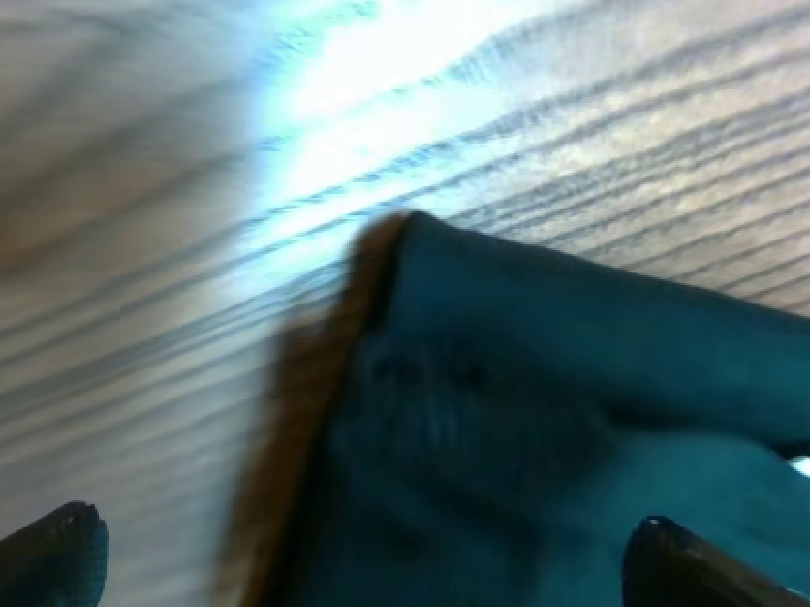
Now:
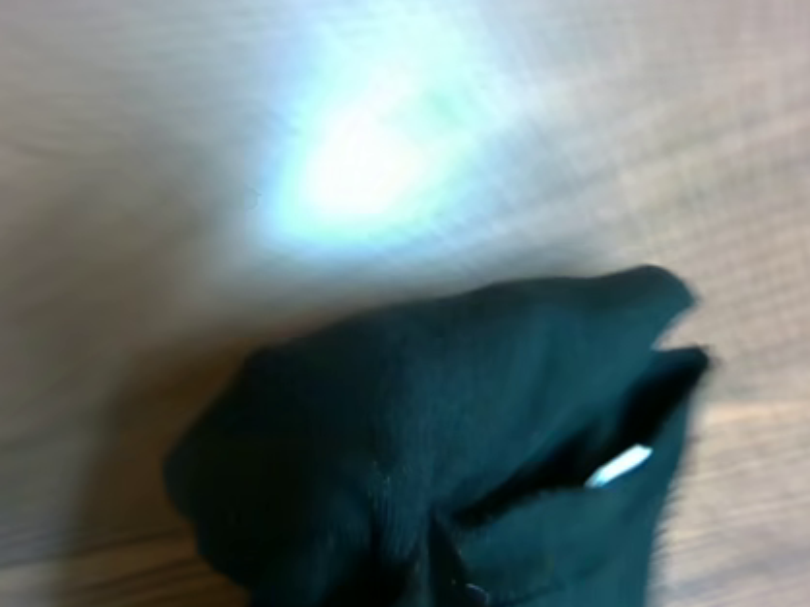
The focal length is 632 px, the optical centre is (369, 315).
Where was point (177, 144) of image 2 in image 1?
out of view
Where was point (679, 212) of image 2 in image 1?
[685, 160]
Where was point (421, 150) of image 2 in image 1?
[317, 67]
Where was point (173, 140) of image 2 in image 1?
out of view
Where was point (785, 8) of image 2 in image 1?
out of view
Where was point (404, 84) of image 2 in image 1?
out of view
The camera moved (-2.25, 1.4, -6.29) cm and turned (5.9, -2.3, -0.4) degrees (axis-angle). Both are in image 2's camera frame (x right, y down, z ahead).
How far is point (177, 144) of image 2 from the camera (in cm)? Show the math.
Same point in image 1: out of view, so can't triangulate
Depth ≈ 19.1 cm
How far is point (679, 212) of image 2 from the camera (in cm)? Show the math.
Same point in image 1: (685, 160)
Lens distortion: small
Without the rotation = (685, 160) rotated by (-5.9, 2.3, 0.4) degrees = (712, 227)
Shift in x = 712 − 679 = 33 px
Pixels from centre = 712 − 369 = 343 px
Depth = (focal length × move right − pixels from centre × move ahead) / shift = (632 × (-2.25) − 343 × (-6.29)) / 33 = (-1422 − (-2157.47)) / 33 = 735.47 / 33 = 22.3 cm
